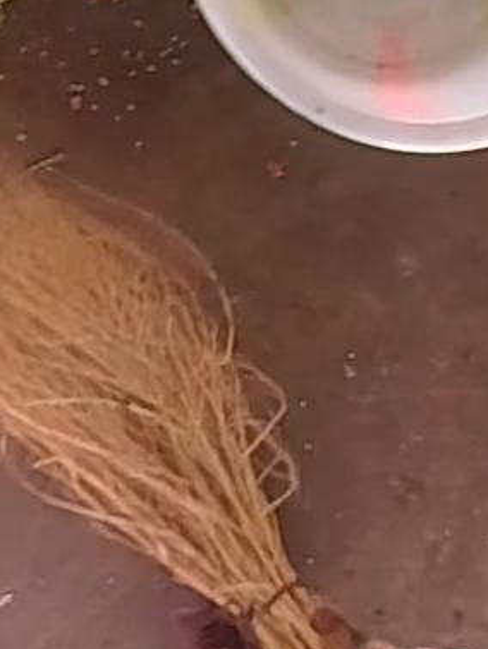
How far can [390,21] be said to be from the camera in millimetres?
995

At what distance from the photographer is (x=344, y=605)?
101.4 cm

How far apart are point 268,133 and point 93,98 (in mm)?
171

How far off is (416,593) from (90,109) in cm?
56.7

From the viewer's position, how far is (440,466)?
1.02 meters

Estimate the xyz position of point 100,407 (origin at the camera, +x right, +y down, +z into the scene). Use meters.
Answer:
(-0.090, 0.051, 0.663)

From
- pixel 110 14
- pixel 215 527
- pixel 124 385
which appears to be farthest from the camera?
pixel 110 14

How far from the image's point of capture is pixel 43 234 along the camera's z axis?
2.732 ft

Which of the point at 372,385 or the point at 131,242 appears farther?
the point at 372,385

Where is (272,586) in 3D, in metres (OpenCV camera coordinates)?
(0.016, 0.141, 0.572)

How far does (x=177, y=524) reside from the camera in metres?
0.61

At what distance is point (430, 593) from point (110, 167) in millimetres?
519

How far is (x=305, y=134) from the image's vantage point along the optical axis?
0.98 metres

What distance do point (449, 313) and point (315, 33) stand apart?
0.31m

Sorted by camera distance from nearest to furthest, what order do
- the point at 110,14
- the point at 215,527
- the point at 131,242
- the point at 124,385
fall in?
the point at 215,527
the point at 124,385
the point at 131,242
the point at 110,14

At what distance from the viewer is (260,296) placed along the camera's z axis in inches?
39.65

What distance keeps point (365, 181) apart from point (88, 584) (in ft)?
1.51

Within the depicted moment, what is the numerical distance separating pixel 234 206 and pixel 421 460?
1.020ft

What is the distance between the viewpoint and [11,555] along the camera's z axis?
987 millimetres

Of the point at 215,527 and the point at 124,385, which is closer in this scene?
the point at 215,527

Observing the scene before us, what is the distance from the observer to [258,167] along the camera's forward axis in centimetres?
98.8

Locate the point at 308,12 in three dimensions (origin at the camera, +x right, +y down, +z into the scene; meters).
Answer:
(0.063, -0.308, 0.988)

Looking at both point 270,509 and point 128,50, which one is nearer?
point 270,509
